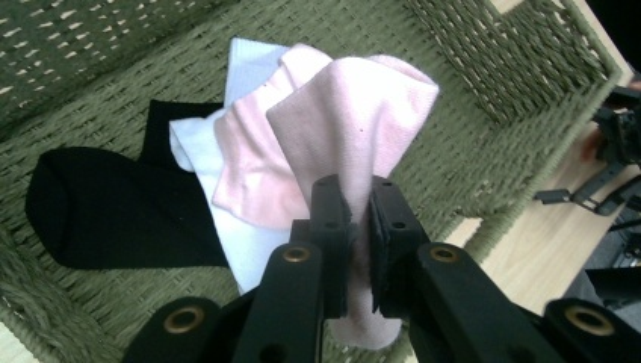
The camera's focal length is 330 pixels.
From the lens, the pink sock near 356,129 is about 9.5 cm away.
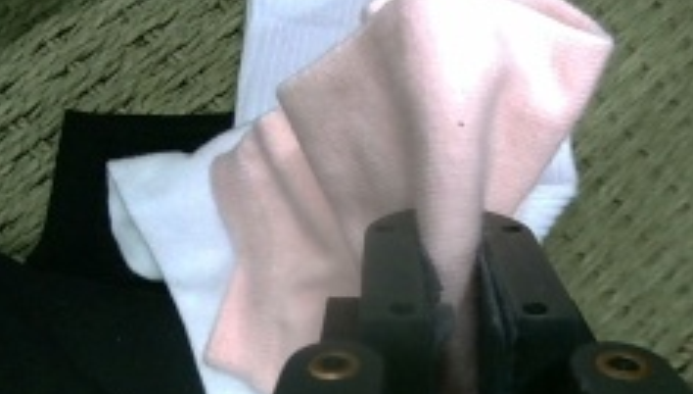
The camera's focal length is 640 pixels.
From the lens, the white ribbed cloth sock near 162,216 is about 18.6 cm away.
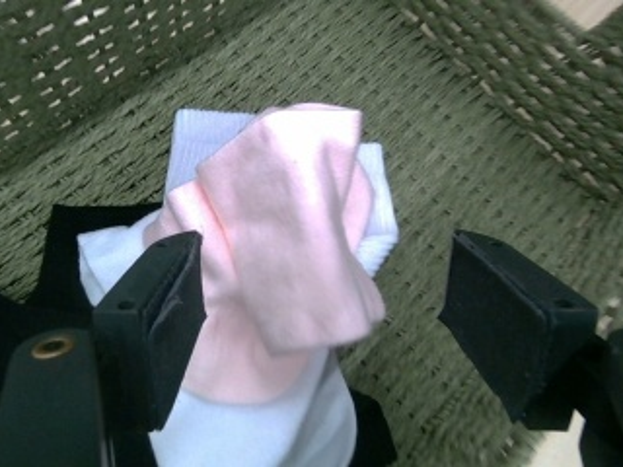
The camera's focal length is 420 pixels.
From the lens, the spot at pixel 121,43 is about 21.1 cm away.
